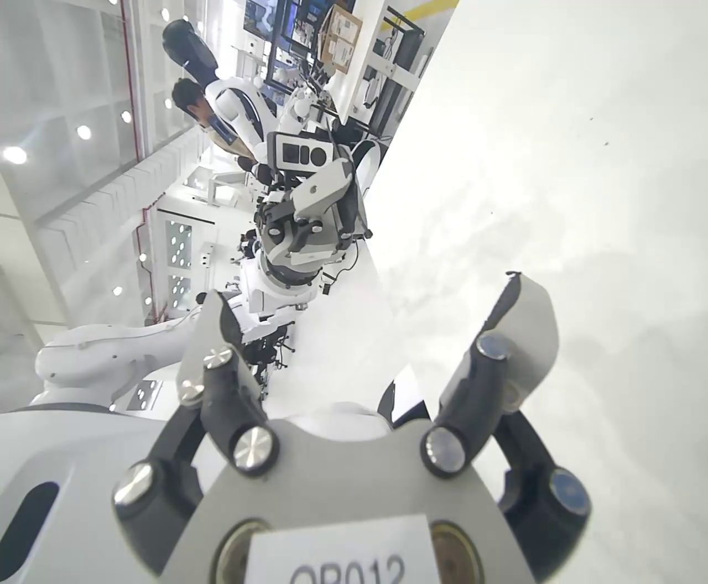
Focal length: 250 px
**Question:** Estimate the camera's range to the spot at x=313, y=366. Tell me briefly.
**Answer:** The distance between the lens and the spot at x=313, y=366 is 3.469 meters.

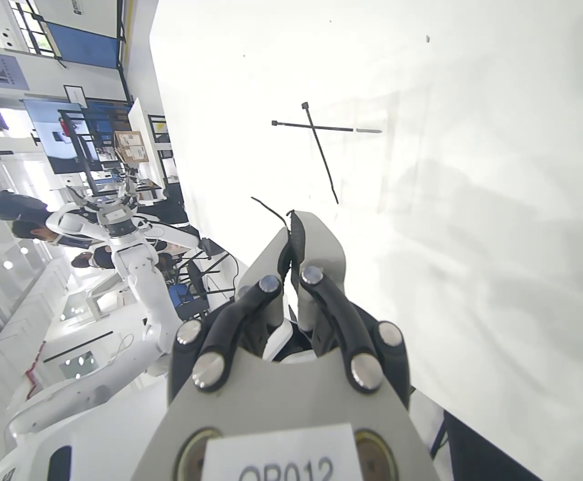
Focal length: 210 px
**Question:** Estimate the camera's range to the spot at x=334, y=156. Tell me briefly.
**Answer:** The distance between the lens and the spot at x=334, y=156 is 0.216 meters.

